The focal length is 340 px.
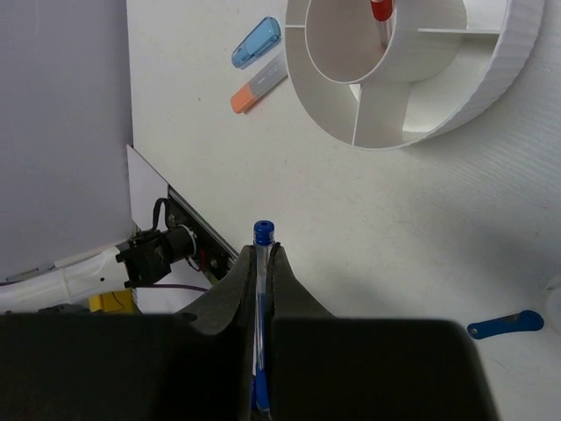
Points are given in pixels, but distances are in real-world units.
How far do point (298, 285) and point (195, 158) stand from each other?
0.531 meters

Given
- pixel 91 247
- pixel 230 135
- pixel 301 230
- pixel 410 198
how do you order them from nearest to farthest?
pixel 410 198 < pixel 301 230 < pixel 230 135 < pixel 91 247

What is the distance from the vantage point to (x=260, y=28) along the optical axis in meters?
0.380

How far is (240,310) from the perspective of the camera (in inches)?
3.17

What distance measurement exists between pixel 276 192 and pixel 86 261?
12.77 inches

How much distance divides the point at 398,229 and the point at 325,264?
0.119m

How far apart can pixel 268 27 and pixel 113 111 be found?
0.508m

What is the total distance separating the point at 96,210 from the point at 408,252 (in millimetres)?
761

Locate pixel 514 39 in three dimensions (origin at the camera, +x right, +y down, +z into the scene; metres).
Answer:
(0.119, -0.089, 0.172)

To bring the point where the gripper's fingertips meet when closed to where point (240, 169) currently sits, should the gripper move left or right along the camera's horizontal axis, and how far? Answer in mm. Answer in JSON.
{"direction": "left", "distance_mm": 53}

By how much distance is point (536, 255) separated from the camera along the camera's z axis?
259 mm

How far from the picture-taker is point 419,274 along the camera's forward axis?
1.109ft

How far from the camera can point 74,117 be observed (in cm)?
69.2

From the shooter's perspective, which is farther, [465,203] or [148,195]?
[148,195]

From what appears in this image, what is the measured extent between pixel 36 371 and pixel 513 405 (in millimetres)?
394

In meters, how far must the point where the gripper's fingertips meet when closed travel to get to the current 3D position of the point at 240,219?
0.398

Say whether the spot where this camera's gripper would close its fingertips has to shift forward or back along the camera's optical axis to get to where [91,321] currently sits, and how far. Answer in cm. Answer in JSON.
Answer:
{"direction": "back", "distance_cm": 11.6}

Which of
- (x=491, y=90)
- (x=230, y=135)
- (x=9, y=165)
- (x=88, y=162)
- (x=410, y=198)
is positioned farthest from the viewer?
(x=88, y=162)

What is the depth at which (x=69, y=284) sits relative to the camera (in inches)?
19.81

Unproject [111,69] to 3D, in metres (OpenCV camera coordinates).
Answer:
(-0.344, -0.297, 0.692)

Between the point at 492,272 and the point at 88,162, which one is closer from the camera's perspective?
the point at 492,272

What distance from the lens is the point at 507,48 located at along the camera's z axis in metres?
0.170

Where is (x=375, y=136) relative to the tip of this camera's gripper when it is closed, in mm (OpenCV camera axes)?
(75, -74, 98)

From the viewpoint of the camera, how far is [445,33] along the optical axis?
18.7 cm

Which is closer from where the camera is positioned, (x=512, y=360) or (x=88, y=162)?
(x=512, y=360)

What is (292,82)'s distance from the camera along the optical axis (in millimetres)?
262

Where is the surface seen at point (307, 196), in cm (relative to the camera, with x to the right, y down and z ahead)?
(3.2, -2.3, 42.1)
